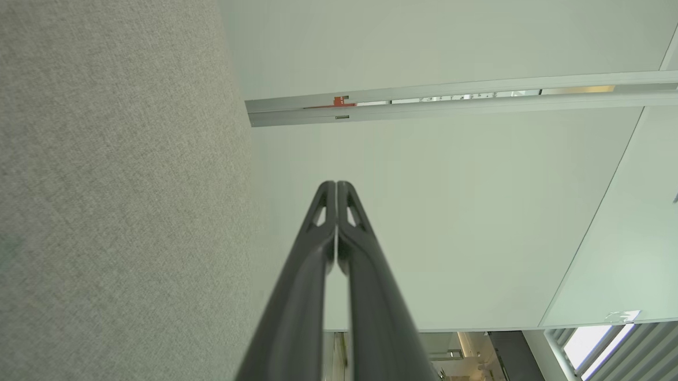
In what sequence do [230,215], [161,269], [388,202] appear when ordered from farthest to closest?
[388,202]
[230,215]
[161,269]

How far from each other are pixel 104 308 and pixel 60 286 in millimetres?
31

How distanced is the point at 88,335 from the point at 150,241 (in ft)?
0.21

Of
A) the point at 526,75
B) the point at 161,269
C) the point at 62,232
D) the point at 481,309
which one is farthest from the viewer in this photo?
the point at 481,309

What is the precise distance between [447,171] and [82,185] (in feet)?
2.55

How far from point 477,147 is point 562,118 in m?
0.20

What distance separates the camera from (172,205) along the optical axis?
214 millimetres

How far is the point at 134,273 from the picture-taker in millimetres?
178

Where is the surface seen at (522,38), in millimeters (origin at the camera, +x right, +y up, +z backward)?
(395, 327, -592)

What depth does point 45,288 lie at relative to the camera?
125 mm

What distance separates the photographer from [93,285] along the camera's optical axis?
149 millimetres

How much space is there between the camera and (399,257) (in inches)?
38.28

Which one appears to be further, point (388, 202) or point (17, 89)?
point (388, 202)

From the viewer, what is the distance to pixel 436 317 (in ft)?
3.80

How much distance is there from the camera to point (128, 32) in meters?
0.17

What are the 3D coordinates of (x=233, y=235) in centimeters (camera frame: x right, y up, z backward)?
(-11.9, -5.1, -31.6)

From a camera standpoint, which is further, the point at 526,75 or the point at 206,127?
the point at 526,75

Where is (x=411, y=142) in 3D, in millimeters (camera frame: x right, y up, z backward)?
(189, 127, -738)

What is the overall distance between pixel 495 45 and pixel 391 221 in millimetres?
530

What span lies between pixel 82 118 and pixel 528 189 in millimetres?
950

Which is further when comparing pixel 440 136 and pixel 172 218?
pixel 440 136

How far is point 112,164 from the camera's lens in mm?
161

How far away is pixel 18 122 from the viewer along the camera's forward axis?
11.2 cm
